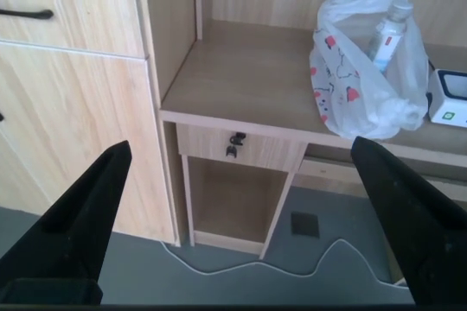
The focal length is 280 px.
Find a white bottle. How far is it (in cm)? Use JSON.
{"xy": [391, 27], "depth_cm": 50.1}
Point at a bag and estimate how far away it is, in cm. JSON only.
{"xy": [372, 104], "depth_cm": 43.2}
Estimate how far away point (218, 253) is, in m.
1.005
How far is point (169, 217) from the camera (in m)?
0.834
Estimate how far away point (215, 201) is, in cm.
100.2
